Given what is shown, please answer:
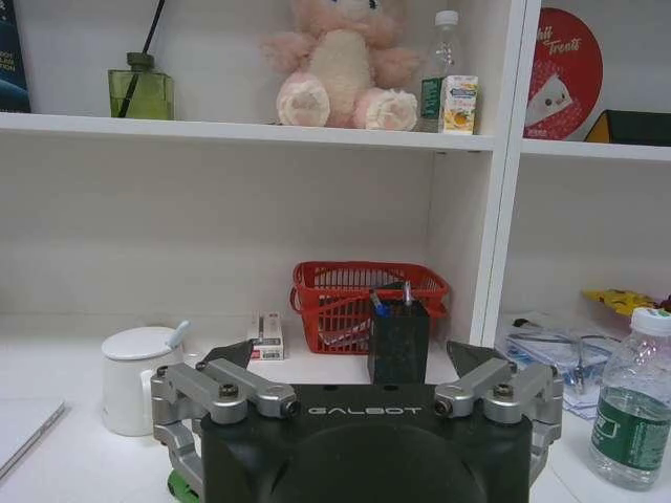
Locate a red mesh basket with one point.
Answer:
(367, 303)

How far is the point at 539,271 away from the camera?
0.83 m

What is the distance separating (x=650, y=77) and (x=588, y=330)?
492 mm

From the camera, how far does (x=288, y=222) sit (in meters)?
0.77

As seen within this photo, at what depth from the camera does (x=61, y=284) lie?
761 mm

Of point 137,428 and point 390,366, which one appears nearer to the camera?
point 137,428

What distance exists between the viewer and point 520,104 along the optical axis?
1.698ft

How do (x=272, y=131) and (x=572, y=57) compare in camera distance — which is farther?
(x=572, y=57)

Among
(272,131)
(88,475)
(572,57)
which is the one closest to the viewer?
(88,475)

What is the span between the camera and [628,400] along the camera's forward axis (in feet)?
1.27

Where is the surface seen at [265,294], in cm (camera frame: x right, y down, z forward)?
(-12.4, 7.8, 79.6)

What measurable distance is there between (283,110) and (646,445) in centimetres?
53.4

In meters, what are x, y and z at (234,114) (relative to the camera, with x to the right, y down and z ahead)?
(-0.167, -0.245, 0.717)

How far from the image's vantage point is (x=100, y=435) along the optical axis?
44.6 centimetres

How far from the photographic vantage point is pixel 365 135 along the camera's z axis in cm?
50.9

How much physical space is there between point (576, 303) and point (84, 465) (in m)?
0.89

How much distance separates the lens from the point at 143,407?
0.43m

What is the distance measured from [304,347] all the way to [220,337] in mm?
148
